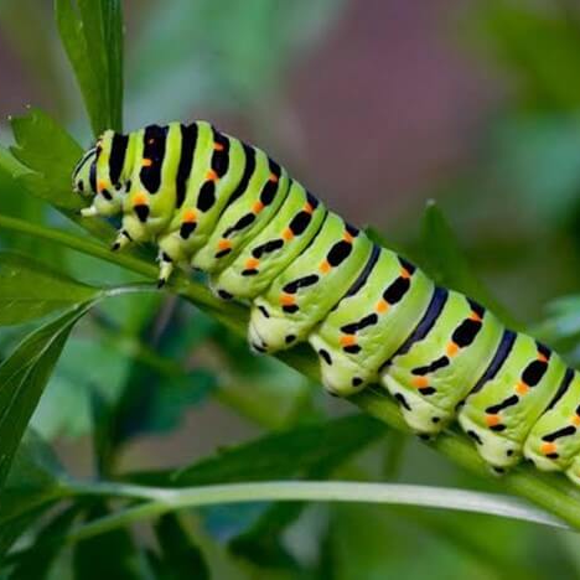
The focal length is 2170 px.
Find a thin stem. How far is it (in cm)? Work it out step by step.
Pixel: (310, 496)
Endpoints: (83, 492), (566, 526)
Apparent size = √((566 − 83)² + (526 − 492)²) = 484 px
True size ≈ 3.0 cm
Depth = focal length × true size ÷ apparent size = 2170 × 3.0 ÷ 484 = 13.5 cm
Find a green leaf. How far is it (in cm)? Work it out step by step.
Pixel: (285, 452)
Endpoints: (174, 480), (382, 428)
Apparent size = √((382 − 174)² + (480 − 428)²) = 214 px
True size ≈ 1.4 cm
Depth = focal length × true size ÷ apparent size = 2170 × 1.4 ÷ 214 = 14.2 cm
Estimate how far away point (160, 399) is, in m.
0.162
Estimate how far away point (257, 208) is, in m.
0.136
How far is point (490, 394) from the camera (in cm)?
14.1
